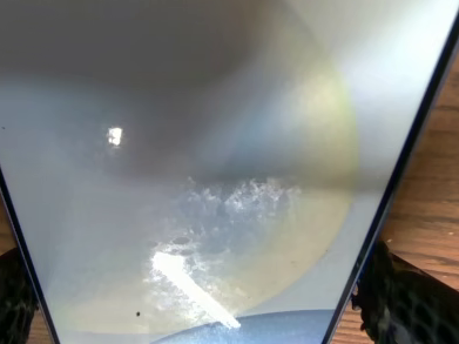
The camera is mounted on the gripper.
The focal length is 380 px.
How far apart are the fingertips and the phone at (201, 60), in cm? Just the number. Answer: 5.6
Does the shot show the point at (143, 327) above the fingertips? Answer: no
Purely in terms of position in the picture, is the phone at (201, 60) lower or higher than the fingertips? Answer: higher
